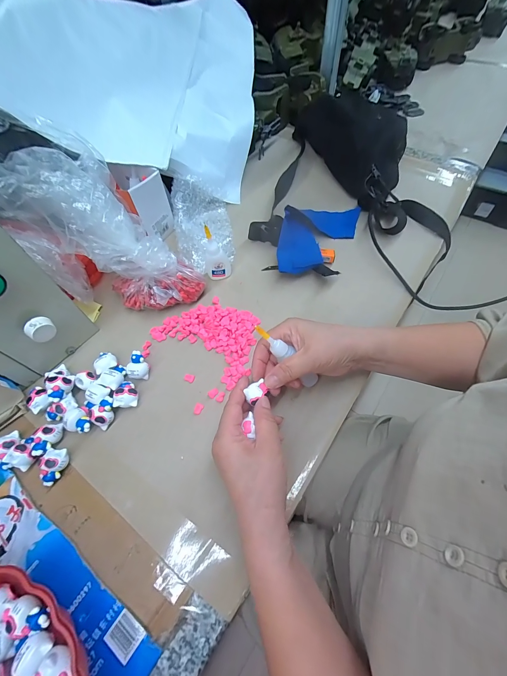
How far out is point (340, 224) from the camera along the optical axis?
18.77 inches

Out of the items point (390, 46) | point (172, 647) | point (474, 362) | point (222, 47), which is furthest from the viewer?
point (390, 46)

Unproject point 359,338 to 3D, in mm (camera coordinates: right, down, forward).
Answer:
(109, 1, 291)

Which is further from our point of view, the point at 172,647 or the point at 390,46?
the point at 390,46

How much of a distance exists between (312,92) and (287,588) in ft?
2.71

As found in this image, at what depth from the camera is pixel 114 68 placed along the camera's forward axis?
0.45m

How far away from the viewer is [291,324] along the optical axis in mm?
301

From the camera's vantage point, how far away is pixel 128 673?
0.22 metres

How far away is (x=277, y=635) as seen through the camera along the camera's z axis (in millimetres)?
208

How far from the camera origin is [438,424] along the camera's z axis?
24.3 centimetres

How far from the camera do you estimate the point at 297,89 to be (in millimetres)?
617

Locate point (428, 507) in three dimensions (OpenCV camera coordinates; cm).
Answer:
(12.8, 12.4, 20.8)

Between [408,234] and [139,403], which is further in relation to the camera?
[408,234]

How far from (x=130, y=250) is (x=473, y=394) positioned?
37.9cm

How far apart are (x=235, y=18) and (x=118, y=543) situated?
3.079 ft

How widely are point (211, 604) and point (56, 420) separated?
0.24m

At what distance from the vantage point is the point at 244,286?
1.358 ft

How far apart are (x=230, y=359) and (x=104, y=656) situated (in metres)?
0.28

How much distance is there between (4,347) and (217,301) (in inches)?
9.60

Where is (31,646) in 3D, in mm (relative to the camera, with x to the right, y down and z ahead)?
(-166, 230, 212)

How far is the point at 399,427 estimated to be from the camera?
0.46m

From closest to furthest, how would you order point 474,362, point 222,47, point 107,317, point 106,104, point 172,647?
point 172,647 → point 474,362 → point 107,317 → point 106,104 → point 222,47
